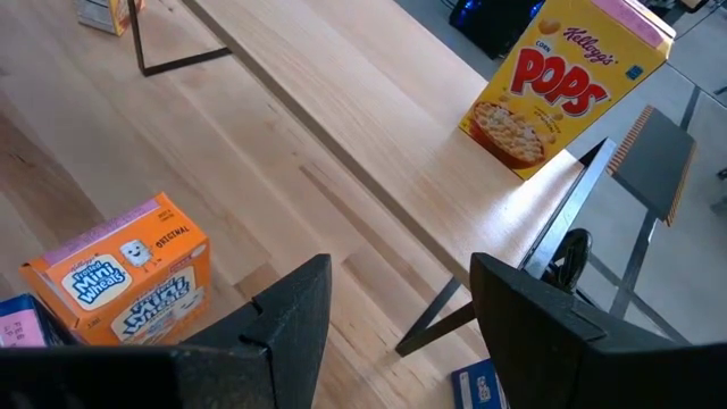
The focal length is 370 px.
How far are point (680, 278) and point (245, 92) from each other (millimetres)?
Looks like 2471 mm.

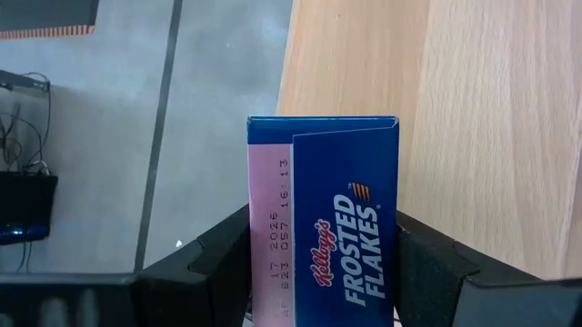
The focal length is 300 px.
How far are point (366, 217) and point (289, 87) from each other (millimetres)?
Looks like 175 mm.

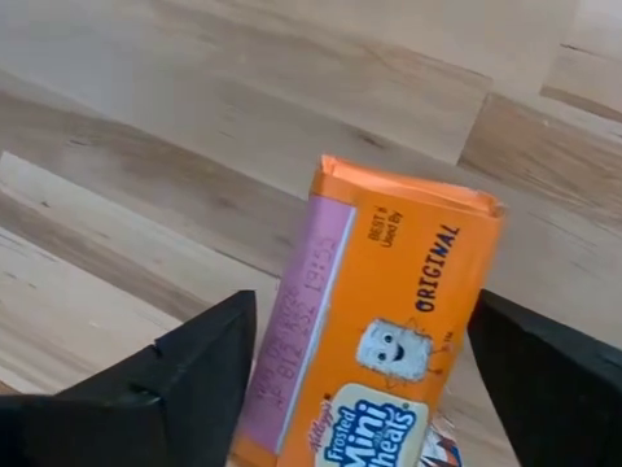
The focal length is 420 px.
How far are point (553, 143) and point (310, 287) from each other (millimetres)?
Looks like 160 mm.

